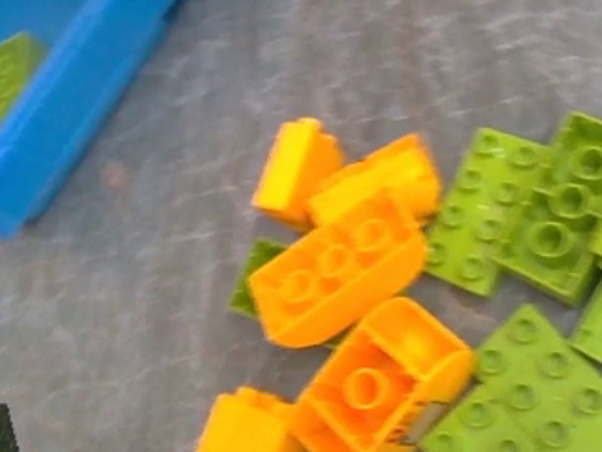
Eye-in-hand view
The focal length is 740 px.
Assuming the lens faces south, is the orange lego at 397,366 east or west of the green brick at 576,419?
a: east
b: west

a: east

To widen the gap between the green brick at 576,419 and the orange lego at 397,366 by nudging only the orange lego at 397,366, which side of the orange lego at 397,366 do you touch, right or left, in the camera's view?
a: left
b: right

b: right

